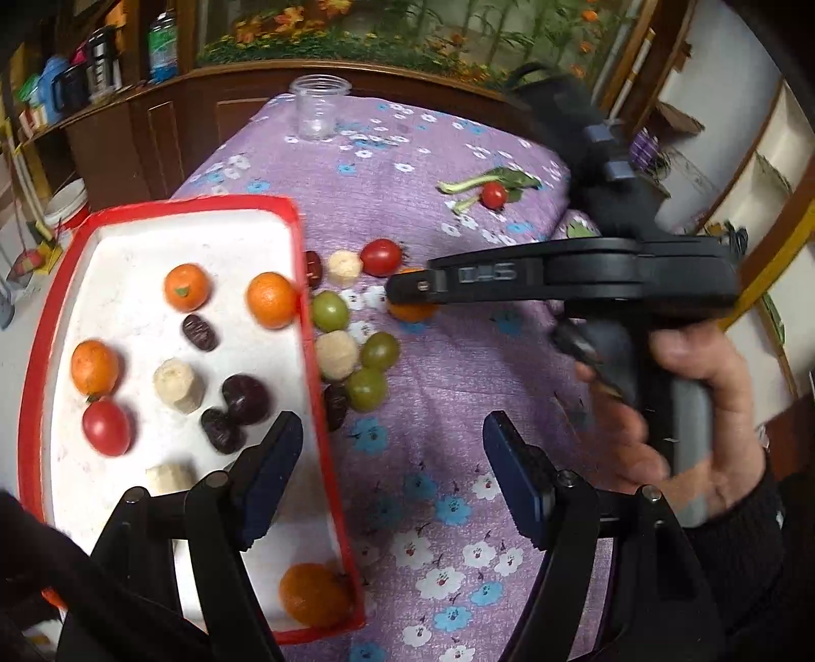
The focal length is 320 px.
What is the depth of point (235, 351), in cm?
18.1
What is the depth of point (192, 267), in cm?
17.4
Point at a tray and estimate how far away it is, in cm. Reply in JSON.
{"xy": [250, 244], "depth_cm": 22.8}
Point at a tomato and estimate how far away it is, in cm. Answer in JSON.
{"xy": [380, 258], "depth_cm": 22.9}
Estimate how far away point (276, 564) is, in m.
0.124
